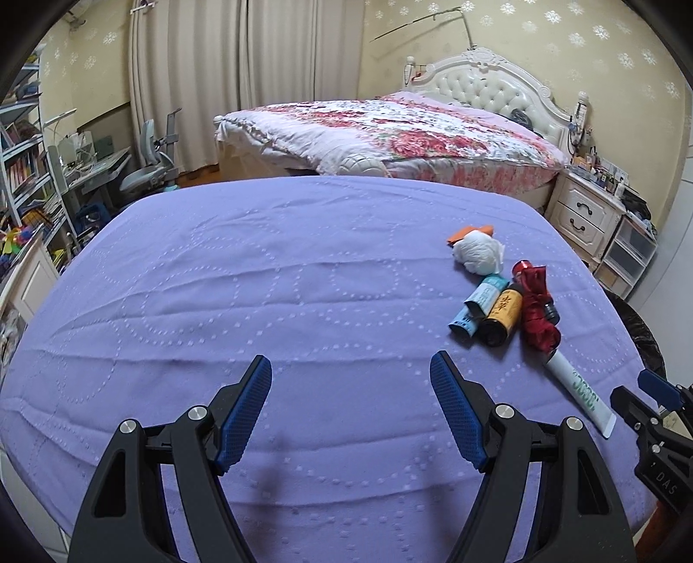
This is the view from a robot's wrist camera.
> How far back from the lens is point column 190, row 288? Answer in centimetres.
About 20.8 centimetres from the camera.
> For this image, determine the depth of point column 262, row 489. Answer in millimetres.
About 105 millimetres.
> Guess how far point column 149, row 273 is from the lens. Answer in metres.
0.221 metres from the camera.
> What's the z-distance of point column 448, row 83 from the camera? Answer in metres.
Close to 1.787 metres.
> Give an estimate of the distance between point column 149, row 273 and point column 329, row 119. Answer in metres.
Looks like 0.897 metres.
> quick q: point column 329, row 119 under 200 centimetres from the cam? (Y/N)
Y
